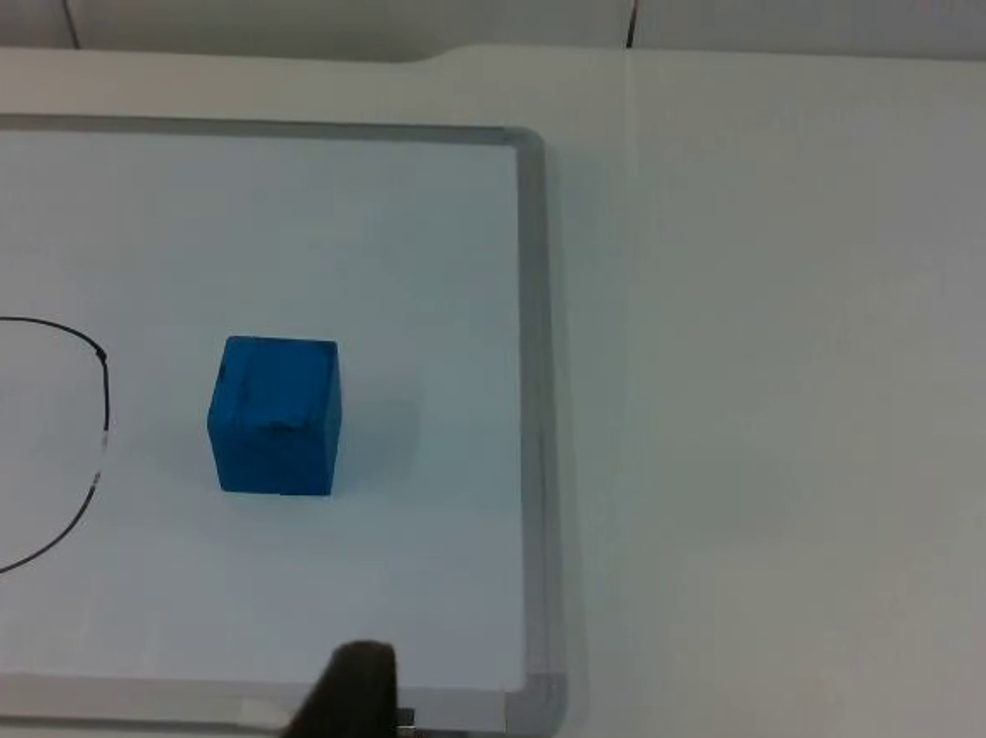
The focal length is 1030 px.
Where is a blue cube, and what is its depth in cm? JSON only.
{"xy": [277, 414], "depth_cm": 42.6}
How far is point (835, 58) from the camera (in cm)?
69.9
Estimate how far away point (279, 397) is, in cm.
43.3
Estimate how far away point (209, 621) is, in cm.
42.5
